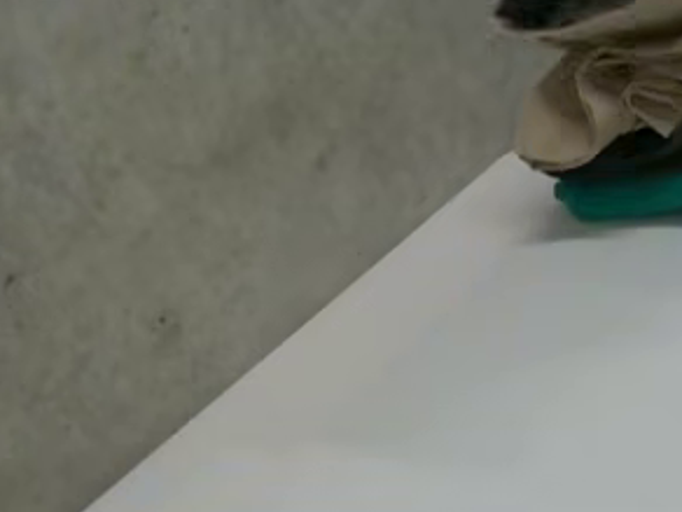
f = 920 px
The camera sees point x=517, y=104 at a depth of 38.1in.
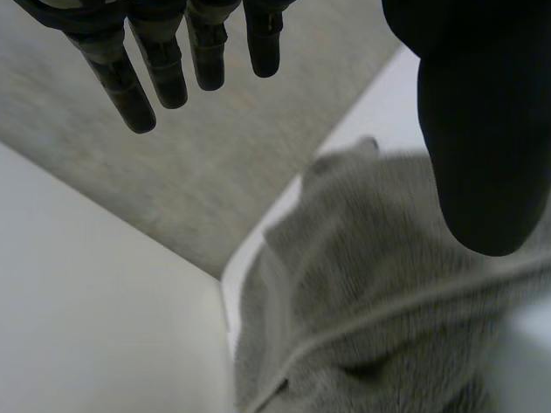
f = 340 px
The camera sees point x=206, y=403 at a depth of 12.8in.
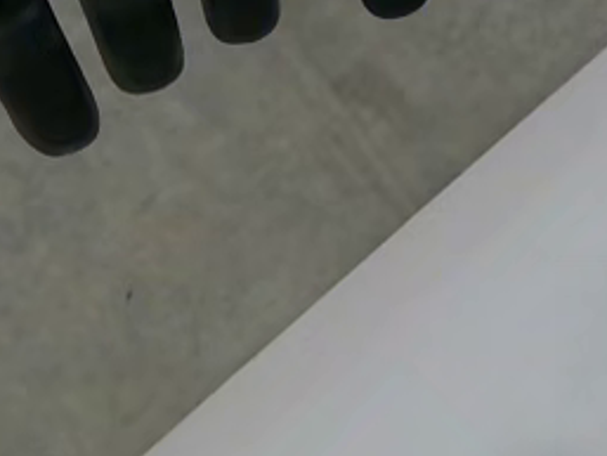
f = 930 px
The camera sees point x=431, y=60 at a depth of 29.4in.
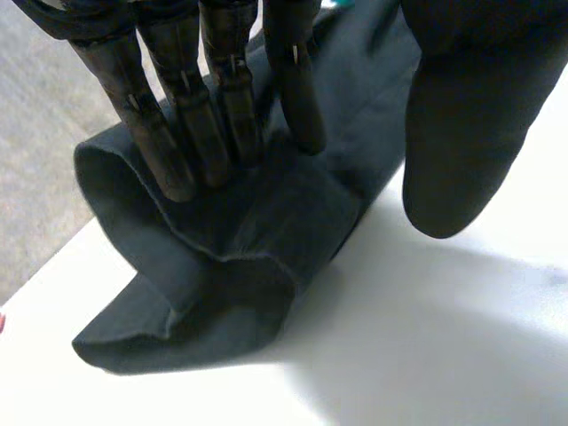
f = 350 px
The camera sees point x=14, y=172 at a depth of 21.6in.
